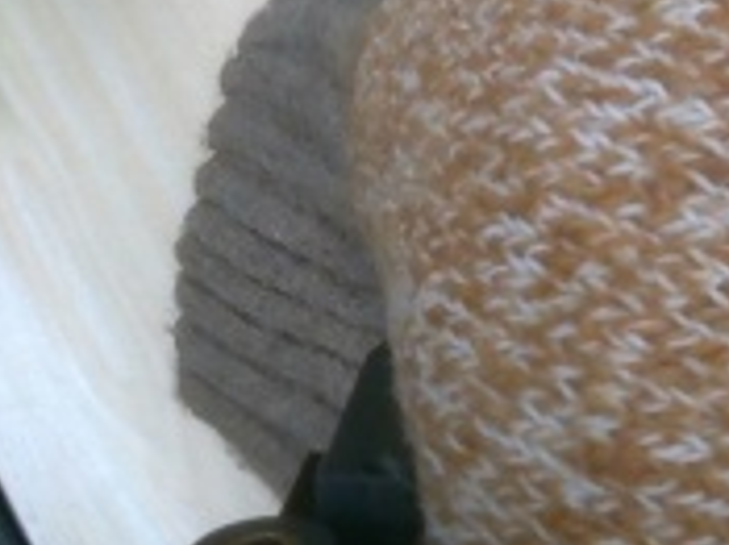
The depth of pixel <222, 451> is 36 centimeters.
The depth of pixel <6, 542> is 45 centimeters.
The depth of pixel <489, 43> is 8 centimeters.
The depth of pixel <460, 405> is 7 centimeters.
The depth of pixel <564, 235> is 7 centimeters.
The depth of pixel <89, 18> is 40 centimeters.
